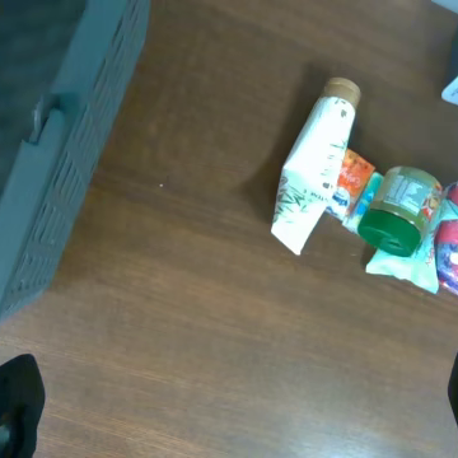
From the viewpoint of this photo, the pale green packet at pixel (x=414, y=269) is 48 cm away.
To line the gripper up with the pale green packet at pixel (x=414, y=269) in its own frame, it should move 19 cm to the right and 18 cm down.
